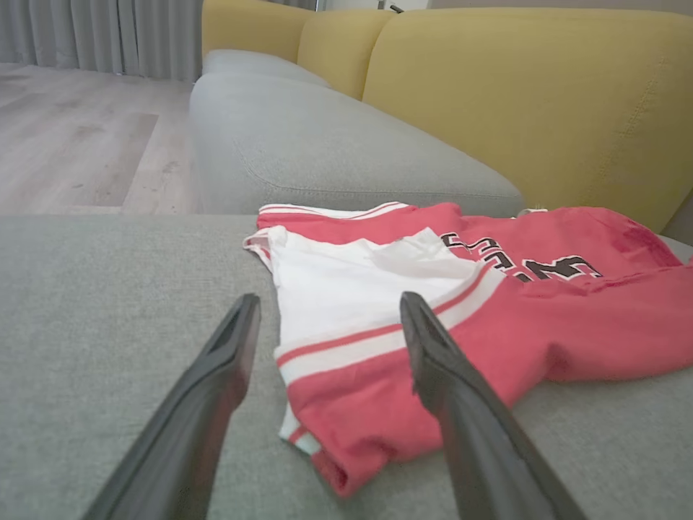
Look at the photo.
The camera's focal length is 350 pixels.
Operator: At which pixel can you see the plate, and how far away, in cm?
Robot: I don't see the plate anywhere in the frame.
Operator: Distance of the spot at <55, 364> from camera < 20 centimetres?
Robot: Yes.
Operator: Check whether the camera can see a can.
Robot: No.
Operator: Point to a yellow backrest.
Robot: <551, 94>
Operator: Let me know the depth of the spot at <76, 501>. Use a full sentence.
Robot: From the lens, the spot at <76, 501> is about 9.5 centimetres away.
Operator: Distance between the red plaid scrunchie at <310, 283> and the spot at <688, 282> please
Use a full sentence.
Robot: I can't answer that: there isn't a red plaid scrunchie in the photo.
Operator: Locate the garment with one point.
Robot: <587, 324>
